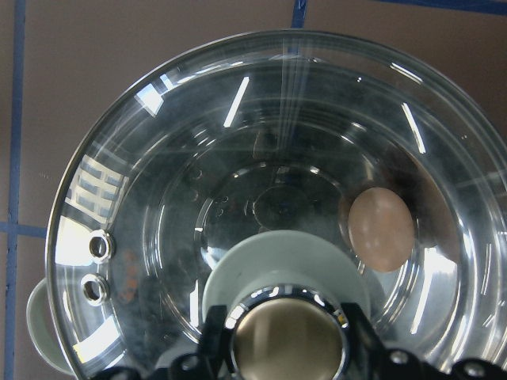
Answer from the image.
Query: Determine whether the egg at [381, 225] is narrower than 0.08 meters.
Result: Yes.
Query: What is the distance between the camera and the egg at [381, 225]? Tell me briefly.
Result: The camera is 0.245 meters from the egg at [381, 225].
